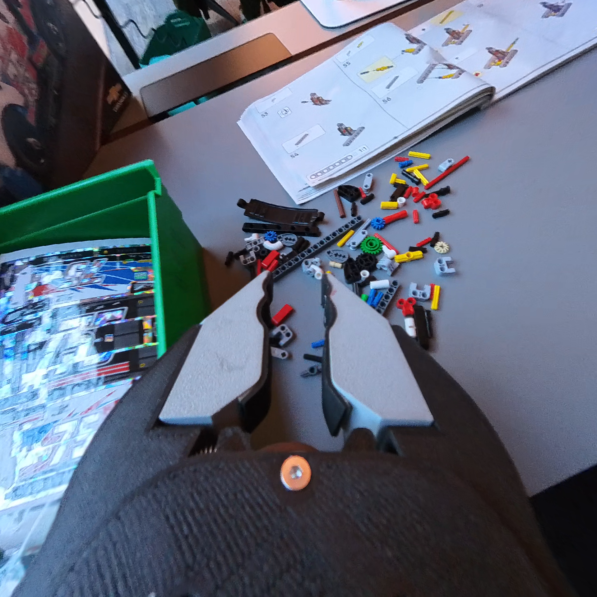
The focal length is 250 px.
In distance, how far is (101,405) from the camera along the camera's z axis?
0.180 metres

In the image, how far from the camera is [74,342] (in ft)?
0.646

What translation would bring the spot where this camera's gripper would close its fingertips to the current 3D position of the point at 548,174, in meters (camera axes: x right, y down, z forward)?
(0.258, -0.113, 0.106)

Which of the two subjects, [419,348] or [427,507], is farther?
[419,348]

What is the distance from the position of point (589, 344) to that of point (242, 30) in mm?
676

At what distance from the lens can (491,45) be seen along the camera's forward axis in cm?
33.4

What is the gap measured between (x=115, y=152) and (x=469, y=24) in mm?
551

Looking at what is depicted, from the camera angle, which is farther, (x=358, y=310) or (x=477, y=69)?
(x=477, y=69)

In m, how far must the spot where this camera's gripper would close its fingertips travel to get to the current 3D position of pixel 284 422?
0.132

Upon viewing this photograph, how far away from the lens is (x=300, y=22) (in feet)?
1.445

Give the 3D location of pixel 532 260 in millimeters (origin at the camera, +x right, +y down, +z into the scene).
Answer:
(214, -35, 229)

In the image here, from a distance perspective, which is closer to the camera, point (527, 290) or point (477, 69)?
point (527, 290)

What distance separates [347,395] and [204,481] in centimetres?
3.9

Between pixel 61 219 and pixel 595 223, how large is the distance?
1.591ft

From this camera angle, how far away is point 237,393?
6.9cm

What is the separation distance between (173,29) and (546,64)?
195.2 cm

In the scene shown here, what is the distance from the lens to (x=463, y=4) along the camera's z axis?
379mm

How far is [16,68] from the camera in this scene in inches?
11.41

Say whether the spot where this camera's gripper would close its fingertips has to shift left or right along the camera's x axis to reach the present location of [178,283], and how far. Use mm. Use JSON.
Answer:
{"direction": "left", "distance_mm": 89}

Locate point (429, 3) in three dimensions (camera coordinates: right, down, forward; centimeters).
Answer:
(21.1, -47.6, 40.3)

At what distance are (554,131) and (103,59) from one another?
2.003 feet

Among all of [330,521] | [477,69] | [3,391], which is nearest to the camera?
[330,521]

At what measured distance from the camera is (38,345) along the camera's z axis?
19.5 centimetres

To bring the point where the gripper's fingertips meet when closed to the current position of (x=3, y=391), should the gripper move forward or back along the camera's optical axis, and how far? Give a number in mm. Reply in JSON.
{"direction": "forward", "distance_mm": 31}

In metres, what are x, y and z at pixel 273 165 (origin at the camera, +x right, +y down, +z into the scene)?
(-0.032, -0.170, 0.320)

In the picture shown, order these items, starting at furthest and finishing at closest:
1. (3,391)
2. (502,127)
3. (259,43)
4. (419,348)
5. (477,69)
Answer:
(259,43) → (477,69) → (502,127) → (3,391) → (419,348)

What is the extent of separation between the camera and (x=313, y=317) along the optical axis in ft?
0.785
